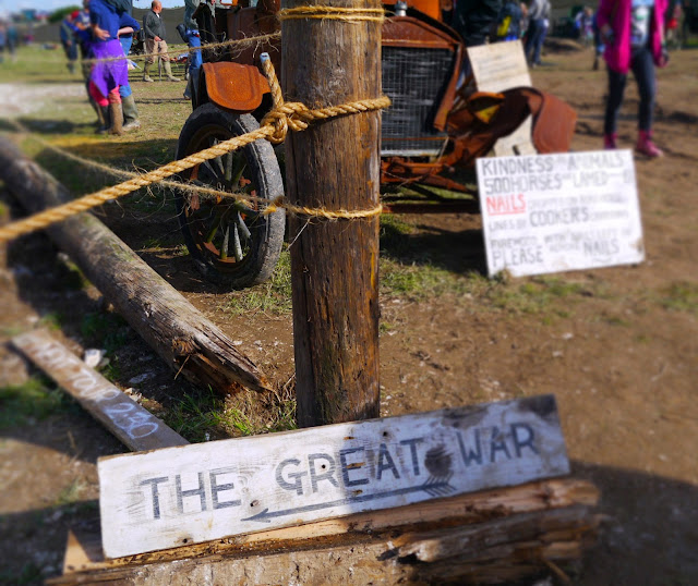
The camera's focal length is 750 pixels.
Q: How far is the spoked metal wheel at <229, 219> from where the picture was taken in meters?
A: 3.02 m.
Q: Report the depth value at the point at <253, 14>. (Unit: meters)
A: 2.78 m.
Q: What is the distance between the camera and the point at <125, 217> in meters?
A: 2.90 m.
